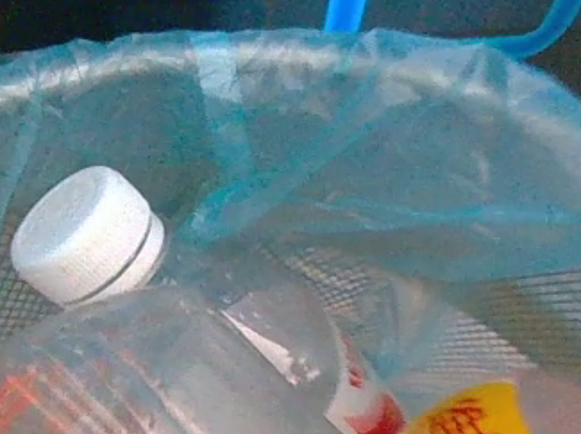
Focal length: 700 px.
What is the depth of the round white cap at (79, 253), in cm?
15.5
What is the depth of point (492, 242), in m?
0.171
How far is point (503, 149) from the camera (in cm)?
15.6
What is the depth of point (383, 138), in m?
0.162
